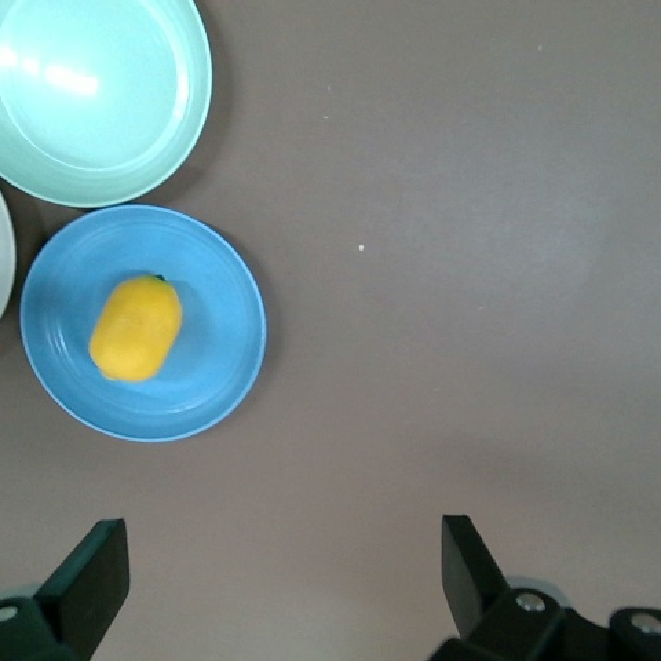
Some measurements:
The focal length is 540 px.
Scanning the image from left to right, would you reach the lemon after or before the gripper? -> before
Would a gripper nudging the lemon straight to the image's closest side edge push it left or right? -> left
